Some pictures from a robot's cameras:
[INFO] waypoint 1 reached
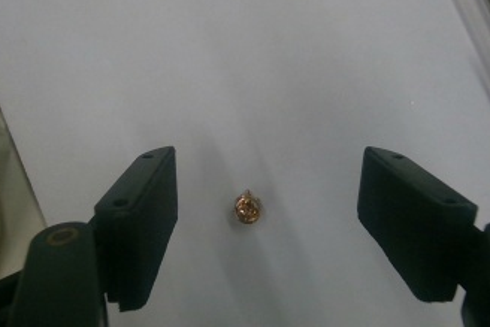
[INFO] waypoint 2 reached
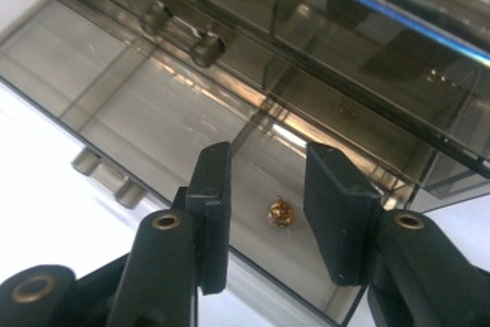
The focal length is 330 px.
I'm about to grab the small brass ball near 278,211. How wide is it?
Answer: 1.3 cm
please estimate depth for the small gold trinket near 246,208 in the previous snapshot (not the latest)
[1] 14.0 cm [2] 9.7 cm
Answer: 1
